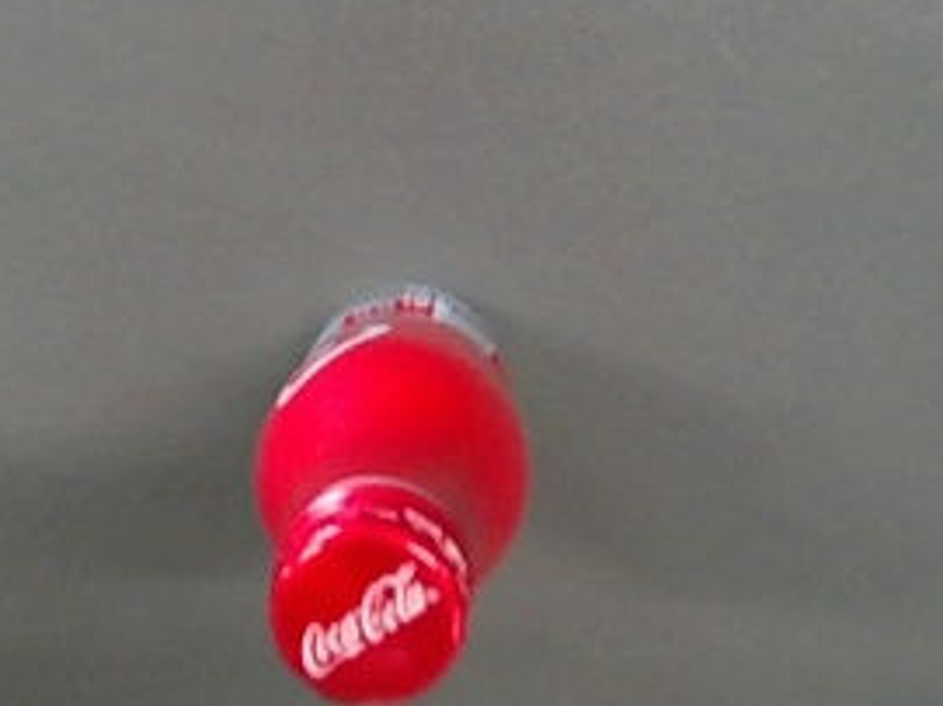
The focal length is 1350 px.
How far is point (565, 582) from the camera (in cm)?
35.8
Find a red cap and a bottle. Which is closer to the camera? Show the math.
Red cap: pixel (367, 582), depth ≈ 18.2 cm
Bottle: pixel (391, 453), depth ≈ 21.7 cm
Compare the depths: 18.2 < 21.7
Answer: red cap
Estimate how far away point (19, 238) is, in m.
0.35
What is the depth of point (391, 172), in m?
0.35
